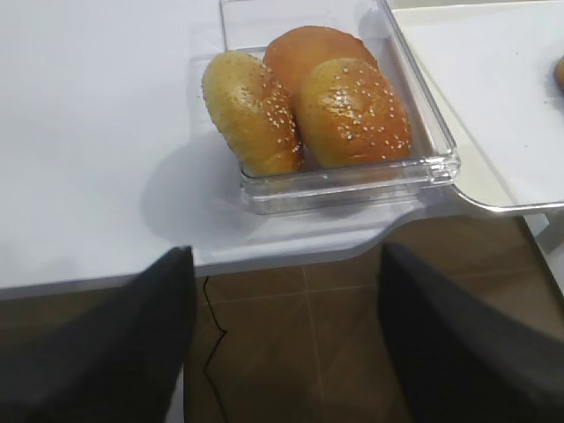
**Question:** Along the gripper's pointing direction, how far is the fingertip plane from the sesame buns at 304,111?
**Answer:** 14.6 cm.

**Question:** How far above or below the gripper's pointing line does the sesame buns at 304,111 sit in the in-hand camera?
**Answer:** 2.2 cm up.

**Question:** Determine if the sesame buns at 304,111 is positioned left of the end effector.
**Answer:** No.

